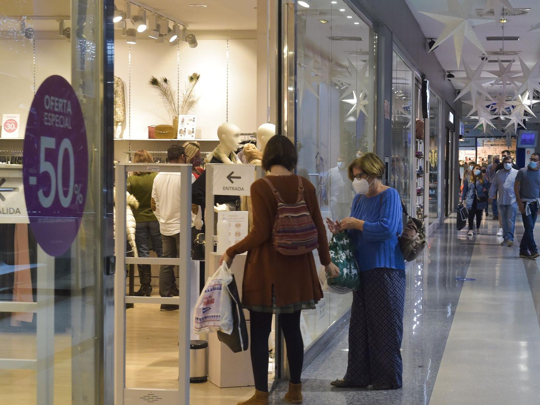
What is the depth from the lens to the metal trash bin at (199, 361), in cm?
442.2
